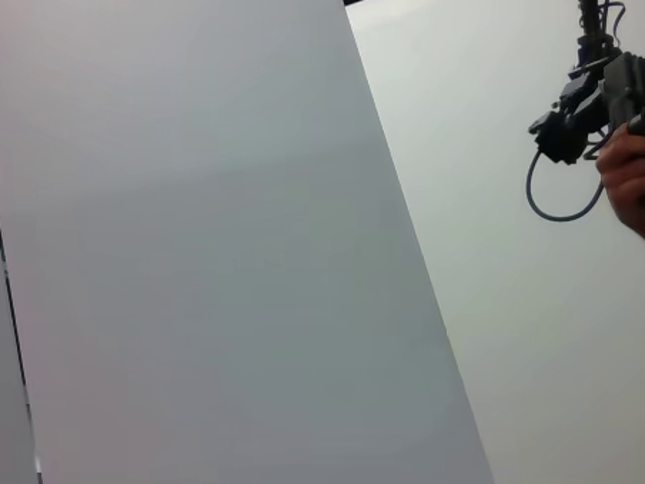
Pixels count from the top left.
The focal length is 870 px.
| camera depth of the spot at pixel [321, 234] (millimeters) | 881 |
| depth to the spot at pixel [631, 253] (millimeters) | 2843 |
| estimated depth of the spot at pixel [431, 347] (millimeters) | 851 |
| the spot at pixel [321, 234] distance from the spot at pixel [631, 253] (millimeters) | 2200 |
| closer: the spot at pixel [371, 43] or the spot at pixel [257, 127] | spot at pixel [257, 127] |
| range to the spot at pixel [286, 443] (millimeters) | 846 |
